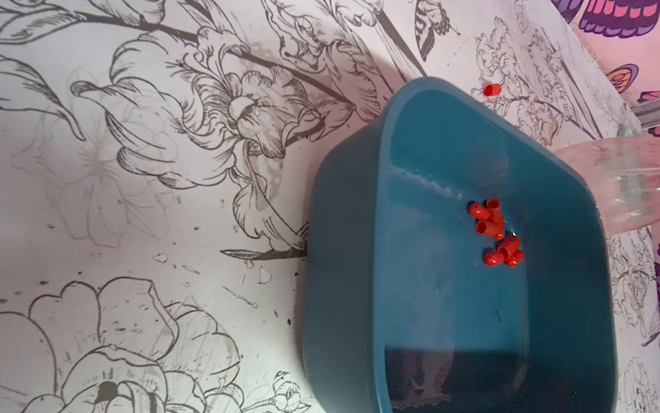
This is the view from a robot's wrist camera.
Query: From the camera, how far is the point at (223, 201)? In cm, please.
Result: Roughly 17.9 cm from the viewpoint.
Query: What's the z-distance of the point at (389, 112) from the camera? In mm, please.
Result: The camera is 160 mm from the point at (389, 112).
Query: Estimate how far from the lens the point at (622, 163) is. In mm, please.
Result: Approximately 337 mm.
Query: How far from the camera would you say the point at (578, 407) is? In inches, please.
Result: Approximately 9.9 in.
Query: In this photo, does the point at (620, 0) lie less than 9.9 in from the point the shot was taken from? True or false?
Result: false
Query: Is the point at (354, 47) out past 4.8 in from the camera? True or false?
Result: true
